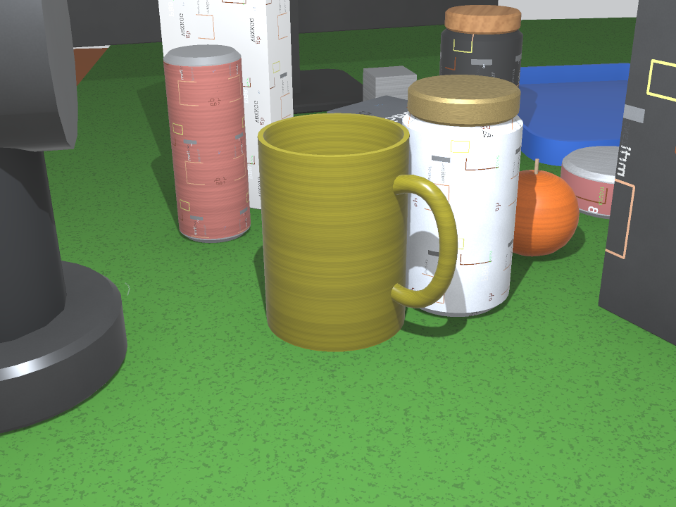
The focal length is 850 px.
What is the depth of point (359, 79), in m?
1.079
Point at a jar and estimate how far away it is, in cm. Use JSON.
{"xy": [474, 180], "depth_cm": 46.9}
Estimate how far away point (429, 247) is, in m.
0.492
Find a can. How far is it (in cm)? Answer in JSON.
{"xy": [208, 141], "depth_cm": 57.9}
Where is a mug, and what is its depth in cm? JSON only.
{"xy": [343, 230], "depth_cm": 44.5}
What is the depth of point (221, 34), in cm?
62.6
